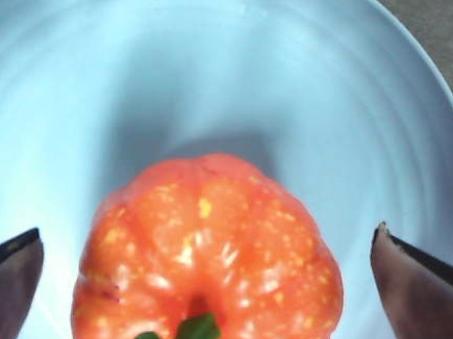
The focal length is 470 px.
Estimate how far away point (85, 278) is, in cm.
12.6
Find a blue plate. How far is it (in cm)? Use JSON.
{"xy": [180, 37], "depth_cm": 17.2}
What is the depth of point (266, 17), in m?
0.167
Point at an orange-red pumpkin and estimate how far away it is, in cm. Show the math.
Pixel: (207, 277)
Endpoints: (80, 277), (340, 277)
Apparent span = 340 - 80 = 260 px
Actual span ≈ 7.0 cm
Depth = focal length × actual span / apparent span = 470 × 7.0 / 260 = 12.7 cm
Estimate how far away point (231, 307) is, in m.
0.121
